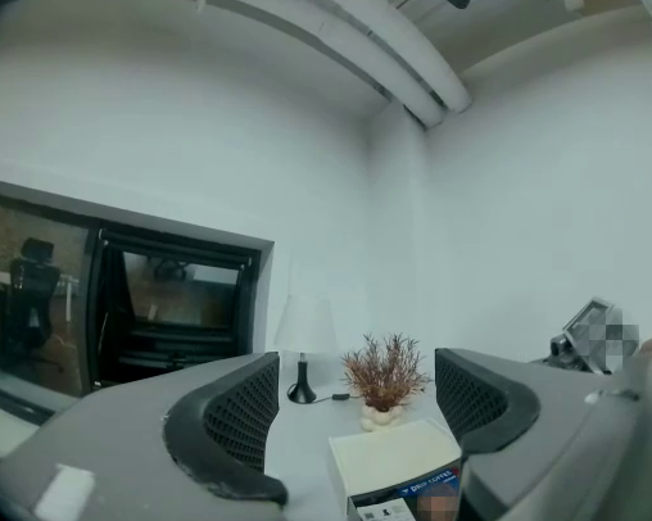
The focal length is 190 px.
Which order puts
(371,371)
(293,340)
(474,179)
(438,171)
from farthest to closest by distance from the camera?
(438,171), (474,179), (293,340), (371,371)

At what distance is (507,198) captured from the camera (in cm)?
68.7

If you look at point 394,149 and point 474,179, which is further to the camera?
point 394,149

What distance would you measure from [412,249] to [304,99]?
1.221 metres

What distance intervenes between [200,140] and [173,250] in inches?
22.45

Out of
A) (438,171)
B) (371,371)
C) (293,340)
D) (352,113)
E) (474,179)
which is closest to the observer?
(371,371)

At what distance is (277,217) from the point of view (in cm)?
95.0

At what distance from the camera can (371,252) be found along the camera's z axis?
1.182 metres

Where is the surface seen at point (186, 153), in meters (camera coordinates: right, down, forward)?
(-0.660, -0.484, 0.741)

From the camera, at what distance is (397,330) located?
94.3 centimetres

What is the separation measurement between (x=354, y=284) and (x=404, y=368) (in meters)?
0.722

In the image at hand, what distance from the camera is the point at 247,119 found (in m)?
0.893

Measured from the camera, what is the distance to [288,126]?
3.338 ft

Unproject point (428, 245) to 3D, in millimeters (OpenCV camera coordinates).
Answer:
(543, -76, 947)

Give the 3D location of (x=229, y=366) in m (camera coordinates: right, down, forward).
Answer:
(-0.041, 0.045, 0.074)

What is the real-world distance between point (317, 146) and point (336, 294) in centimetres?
90.9

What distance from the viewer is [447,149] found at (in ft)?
3.209

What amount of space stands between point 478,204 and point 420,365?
2.919 feet

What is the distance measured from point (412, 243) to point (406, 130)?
2.532ft

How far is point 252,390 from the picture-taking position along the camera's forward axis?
0.226ft

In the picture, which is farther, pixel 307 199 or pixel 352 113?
pixel 352 113

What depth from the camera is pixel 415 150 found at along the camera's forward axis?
3.362 ft

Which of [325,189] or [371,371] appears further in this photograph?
[325,189]
